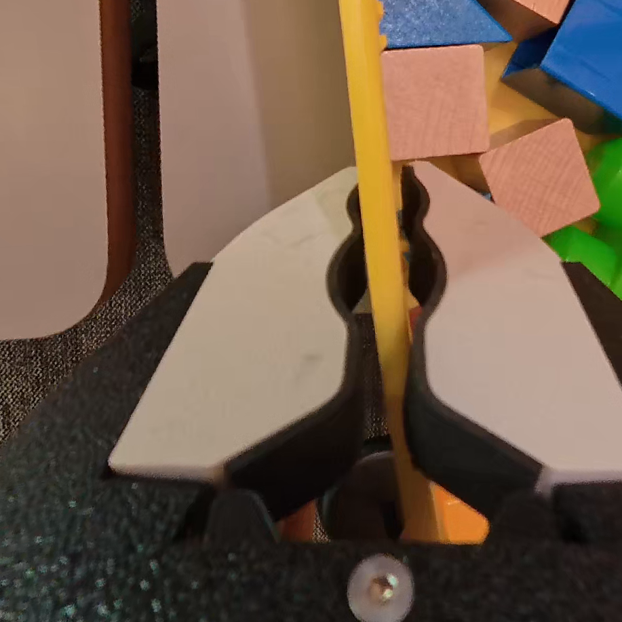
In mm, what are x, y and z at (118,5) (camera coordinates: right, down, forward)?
(-58, -94, 162)

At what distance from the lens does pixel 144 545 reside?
2.50 inches

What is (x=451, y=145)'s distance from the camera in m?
0.143

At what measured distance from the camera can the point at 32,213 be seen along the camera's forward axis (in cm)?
17.7

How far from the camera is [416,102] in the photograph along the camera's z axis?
0.454 ft

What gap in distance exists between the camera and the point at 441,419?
71mm

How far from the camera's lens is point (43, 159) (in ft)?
0.562

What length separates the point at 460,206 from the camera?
10.3 cm

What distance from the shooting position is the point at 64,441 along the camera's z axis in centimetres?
7.4

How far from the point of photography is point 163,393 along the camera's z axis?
77 millimetres
